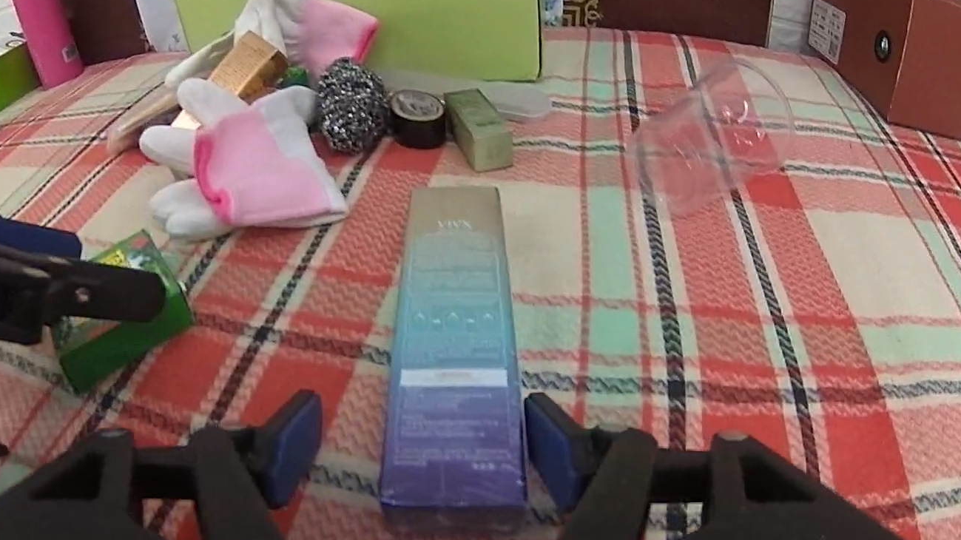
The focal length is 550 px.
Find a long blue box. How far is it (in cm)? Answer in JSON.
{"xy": [456, 358], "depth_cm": 16.6}
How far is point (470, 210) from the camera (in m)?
0.224
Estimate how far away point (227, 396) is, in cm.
18.7
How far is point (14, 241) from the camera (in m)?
0.199
